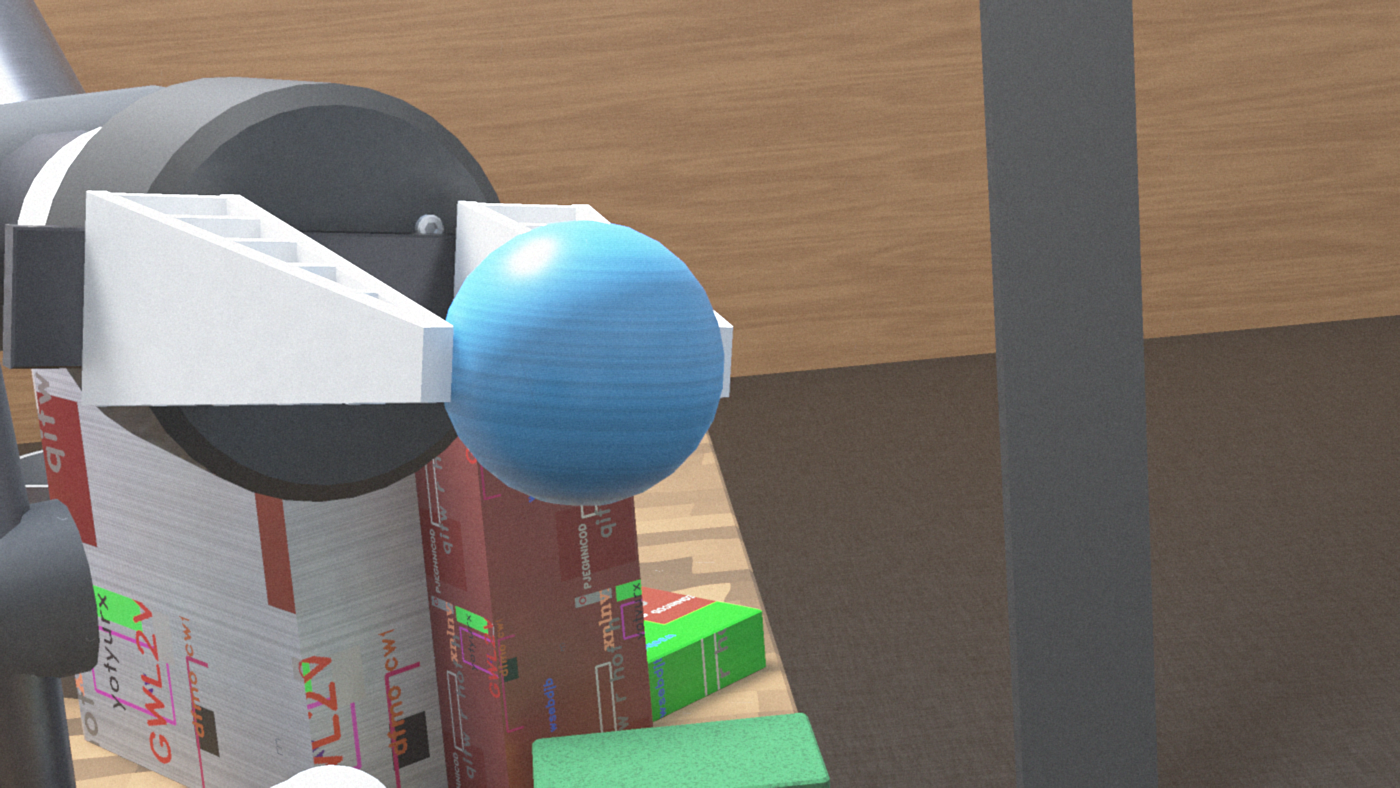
the ball seen at column 583, row 363 depth: 317mm
farther one between the spot at column 536, row 95 and the spot at column 294, row 585: The spot at column 536, row 95
the spot at column 437, row 778 z-depth: 882mm
camera range to the spot at column 407, row 750: 871mm
measured distance the spot at column 407, row 750 to the ball seen at column 583, row 363: 577mm
the spot at column 654, row 578 or the spot at column 766, row 426 nearer camera: The spot at column 654, row 578
